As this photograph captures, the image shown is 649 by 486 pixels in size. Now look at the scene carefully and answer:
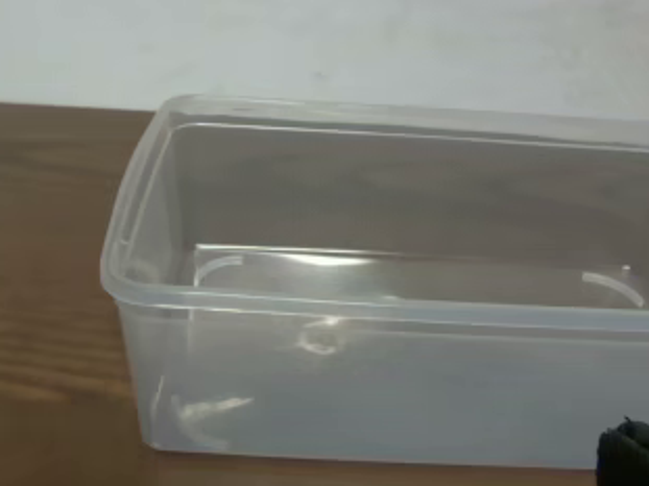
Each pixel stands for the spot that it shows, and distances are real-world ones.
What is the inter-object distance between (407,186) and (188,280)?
14.4 centimetres

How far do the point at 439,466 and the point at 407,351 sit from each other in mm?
82

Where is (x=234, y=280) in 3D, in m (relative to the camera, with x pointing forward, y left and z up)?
(0.407, 0.055, -0.022)

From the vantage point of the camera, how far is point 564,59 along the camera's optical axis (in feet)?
1.918

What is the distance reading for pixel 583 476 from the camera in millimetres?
315

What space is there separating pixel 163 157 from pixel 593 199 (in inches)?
10.26

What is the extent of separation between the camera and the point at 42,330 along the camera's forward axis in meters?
0.355

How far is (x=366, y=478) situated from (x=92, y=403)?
5.16 inches

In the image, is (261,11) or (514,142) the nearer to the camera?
(514,142)

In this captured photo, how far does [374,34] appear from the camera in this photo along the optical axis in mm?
558

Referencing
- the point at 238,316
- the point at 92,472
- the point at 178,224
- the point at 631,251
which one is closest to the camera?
the point at 238,316

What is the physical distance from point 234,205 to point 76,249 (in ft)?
0.349

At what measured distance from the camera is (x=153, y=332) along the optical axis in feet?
0.807

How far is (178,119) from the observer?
1.217ft

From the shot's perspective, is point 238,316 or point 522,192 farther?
point 522,192

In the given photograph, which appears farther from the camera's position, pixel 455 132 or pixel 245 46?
pixel 245 46

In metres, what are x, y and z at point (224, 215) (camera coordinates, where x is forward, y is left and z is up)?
(0.419, 0.063, 0.017)

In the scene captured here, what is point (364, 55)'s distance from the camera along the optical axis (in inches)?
22.35

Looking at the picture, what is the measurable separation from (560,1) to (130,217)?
0.436 meters

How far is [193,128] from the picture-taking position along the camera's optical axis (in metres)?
0.382

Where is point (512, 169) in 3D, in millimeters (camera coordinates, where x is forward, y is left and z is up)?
(412, -111, 44)

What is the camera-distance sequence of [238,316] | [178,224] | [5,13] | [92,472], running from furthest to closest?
[5,13], [178,224], [92,472], [238,316]

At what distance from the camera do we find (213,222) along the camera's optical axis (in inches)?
16.59
